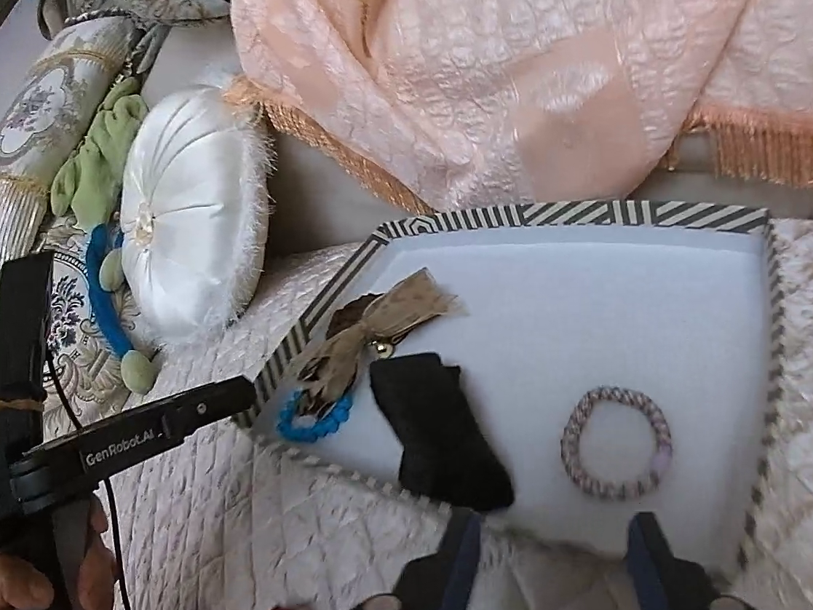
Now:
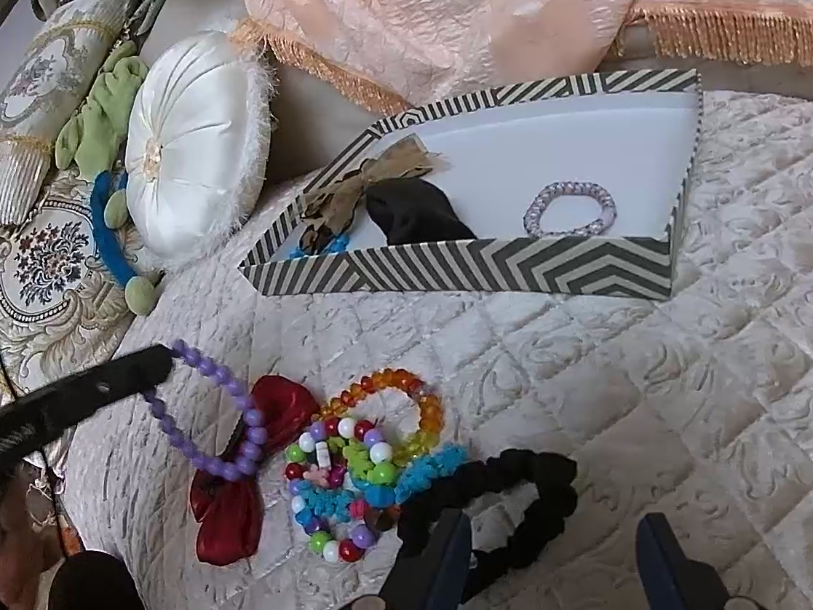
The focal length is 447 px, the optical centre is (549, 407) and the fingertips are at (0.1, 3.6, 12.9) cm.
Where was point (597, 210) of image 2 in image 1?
[649, 442]
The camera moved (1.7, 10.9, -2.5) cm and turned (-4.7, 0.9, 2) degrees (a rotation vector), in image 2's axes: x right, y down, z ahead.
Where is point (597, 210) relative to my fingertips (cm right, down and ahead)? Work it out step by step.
In image 1: (649, 442)
Lens distortion: too large to triangulate
Estimated depth ≈ 23.5 cm
Right of the camera ≈ 2.7 cm
Down from the camera ≈ -11.2 cm
From the fingertips = (right, down, depth) - fingertips = (2.7, -11.2, 23.5) - (0.1, 3.6, 12.9) = (2.6, -14.8, 10.6) cm
Would closing now pinch that exact spot? no
